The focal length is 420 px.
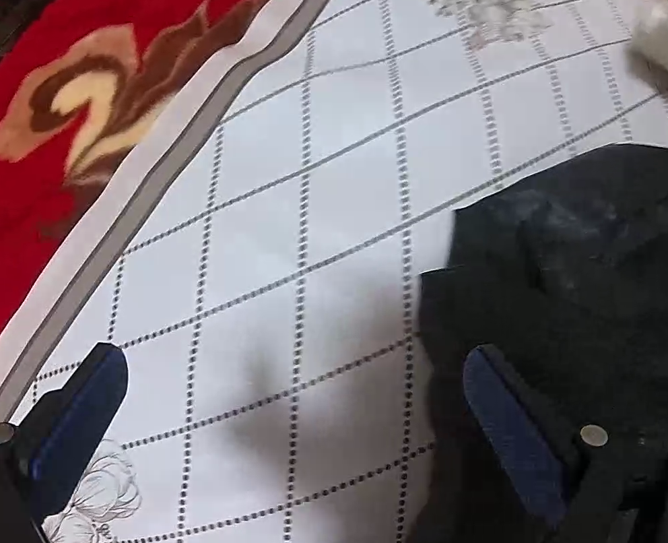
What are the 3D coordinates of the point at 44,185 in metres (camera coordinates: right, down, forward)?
(-0.229, -0.063, 0.262)

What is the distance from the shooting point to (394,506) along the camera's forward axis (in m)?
0.196

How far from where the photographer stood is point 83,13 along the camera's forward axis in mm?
308

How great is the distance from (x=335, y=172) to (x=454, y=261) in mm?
91

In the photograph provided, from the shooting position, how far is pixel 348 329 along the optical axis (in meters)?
0.224

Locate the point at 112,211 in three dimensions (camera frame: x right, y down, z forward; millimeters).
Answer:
(-155, -40, 256)

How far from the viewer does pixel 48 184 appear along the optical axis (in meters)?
0.262

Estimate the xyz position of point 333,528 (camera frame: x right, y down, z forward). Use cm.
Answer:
(0.4, 14.2, 19.4)

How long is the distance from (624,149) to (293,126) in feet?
0.772

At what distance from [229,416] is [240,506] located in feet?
0.179

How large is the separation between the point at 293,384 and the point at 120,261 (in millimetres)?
139

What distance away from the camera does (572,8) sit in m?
0.272

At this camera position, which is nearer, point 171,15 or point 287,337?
point 287,337

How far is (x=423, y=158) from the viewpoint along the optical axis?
0.247 m

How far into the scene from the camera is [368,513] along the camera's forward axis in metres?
0.196

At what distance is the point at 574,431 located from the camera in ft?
0.236

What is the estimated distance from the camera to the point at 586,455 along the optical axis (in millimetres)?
65

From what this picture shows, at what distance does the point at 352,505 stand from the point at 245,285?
140 mm

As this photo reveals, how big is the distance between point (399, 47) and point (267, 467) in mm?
294

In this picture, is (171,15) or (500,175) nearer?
(500,175)
